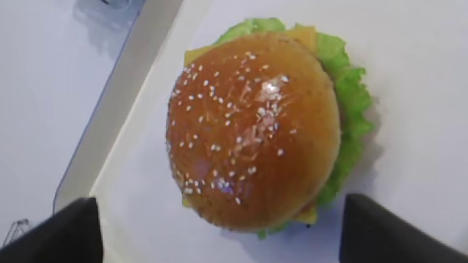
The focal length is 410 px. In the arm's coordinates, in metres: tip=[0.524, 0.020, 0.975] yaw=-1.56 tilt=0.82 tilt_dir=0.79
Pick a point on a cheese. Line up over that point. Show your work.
Cheese: at (304, 35)
Where the gripper would land: (353, 229)
Error right in the image ~ -0.001 m
Error up in the image ~ 0.091 m
Image right, in the arm's axes = (cos(yaw), sin(yaw)) = (cos(-1.56), sin(-1.56)) = (0.011, -1.000)
Image up, in the arm's axes = (-sin(yaw), cos(yaw)) = (1.000, 0.011)
Move = error right * image right + error up * image up = -0.001 * (0.011, -1.000) + 0.091 * (1.000, 0.011) = (0.091, 0.002) m
New position = tip + move = (0.524, 0.020) + (0.091, 0.002) = (0.615, 0.022) m
Distance to move = sqrt(0.091**2 + 0.002**2) = 0.091 m
Lined up to begin with (within 0.02 m)? 0.091 >= 0.02, so no
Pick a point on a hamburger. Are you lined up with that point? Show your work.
Hamburger: at (254, 140)
Where the gripper would land: (353, 229)
Error right in the image ~ -0.008 m
Error up in the image ~ 0.036 m
Image right, in the arm's axes = (cos(yaw), sin(yaw)) = (cos(-1.56), sin(-1.56)) = (0.011, -1.000)
Image up, in the arm's axes = (-sin(yaw), cos(yaw)) = (1.000, 0.011)
Move = error right * image right + error up * image up = -0.008 * (0.011, -1.000) + 0.036 * (1.000, 0.011) = (0.036, 0.008) m
New position = tip + move = (0.524, 0.020) + (0.036, 0.008) = (0.560, 0.028) m
Distance to move = sqrt(0.036**2 + 0.008**2) = 0.037 m
Lined up (within 0.02 m)? 0.037 >= 0.02, so no
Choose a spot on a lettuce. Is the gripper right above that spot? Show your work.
Lettuce: at (354, 103)
Where the gripper would land: (353, 229)
Error right in the image ~ 0.014 m
Error up in the image ~ 0.061 m
Image right, in the arm's axes = (cos(yaw), sin(yaw)) = (cos(-1.56), sin(-1.56)) = (0.011, -1.000)
Image up, in the arm's axes = (-sin(yaw), cos(yaw)) = (1.000, 0.011)
Move = error right * image right + error up * image up = 0.014 * (0.011, -1.000) + 0.061 * (1.000, 0.011) = (0.061, -0.013) m
New position = tip + move = (0.524, 0.020) + (0.061, -0.013) = (0.585, 0.007) m
Distance to move = sqrt(0.061**2 + (-0.013)**2) = 0.062 m
Lined up (within 0.02 m)? 0.062 >= 0.02, so no
